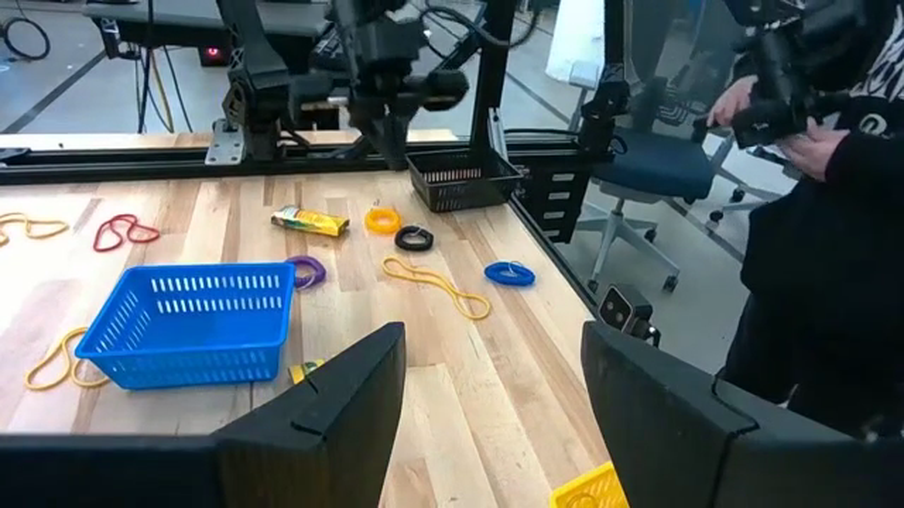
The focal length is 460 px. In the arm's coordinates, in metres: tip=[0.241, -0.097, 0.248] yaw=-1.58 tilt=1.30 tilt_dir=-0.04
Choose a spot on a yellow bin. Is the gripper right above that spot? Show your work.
Yellow bin: pixel (603, 486)
Going straight down, the gripper lands: below the image
Error right in the image ~ 0.113 m
Error up in the image ~ 0.083 m
Image right, in the arm's axes = (cos(yaw), sin(yaw)) = (cos(-1.58), sin(-1.58)) = (-0.009, -1.000)
Image up, in the arm's axes = (-sin(yaw), cos(yaw)) = (1.000, -0.009)
Move = error right * image right + error up * image up = 0.113 * (-0.009, -1.000) + 0.083 * (1.000, -0.009) = (0.082, -0.114) m
Target = tip + move = (0.241, -0.097) + (0.082, -0.114) = (0.323, -0.211) m
Distance to move = sqrt(0.082**2 + (-0.114)**2) = 0.140 m
Lined up (within 0.02 m)? 0.140 >= 0.02, so no
